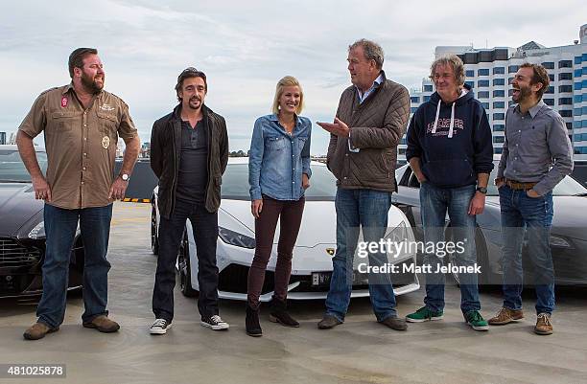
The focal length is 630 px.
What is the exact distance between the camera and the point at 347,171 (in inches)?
185

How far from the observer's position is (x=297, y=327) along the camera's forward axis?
15.4 ft

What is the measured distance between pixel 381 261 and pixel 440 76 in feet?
4.78

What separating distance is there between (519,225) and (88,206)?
126 inches

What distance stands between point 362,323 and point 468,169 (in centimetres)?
141

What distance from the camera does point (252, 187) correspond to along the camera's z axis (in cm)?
452

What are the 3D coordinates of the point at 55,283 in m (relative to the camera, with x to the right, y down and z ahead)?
(-1.67, 0.65, 4.45)

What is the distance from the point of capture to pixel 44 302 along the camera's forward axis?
444cm

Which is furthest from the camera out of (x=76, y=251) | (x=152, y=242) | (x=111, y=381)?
(x=152, y=242)

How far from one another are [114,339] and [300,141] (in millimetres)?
1919

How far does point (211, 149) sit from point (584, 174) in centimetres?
1384

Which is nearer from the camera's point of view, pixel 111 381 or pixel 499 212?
pixel 111 381

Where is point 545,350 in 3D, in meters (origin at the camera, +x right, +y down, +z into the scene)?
(1.66, 1.04, 4.17)

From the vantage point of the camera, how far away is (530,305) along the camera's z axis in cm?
548

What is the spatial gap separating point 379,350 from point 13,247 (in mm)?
2788

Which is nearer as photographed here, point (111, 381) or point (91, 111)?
point (111, 381)

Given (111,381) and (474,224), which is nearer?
(111,381)

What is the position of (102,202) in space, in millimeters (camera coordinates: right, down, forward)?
(-1356, 75, 4488)

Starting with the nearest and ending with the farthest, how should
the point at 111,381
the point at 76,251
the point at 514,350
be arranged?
the point at 111,381 < the point at 514,350 < the point at 76,251

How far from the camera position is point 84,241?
15.0 ft

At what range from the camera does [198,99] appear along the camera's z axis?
4.50 metres

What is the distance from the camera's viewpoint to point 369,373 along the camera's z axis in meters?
3.63

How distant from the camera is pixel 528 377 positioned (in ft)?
11.8
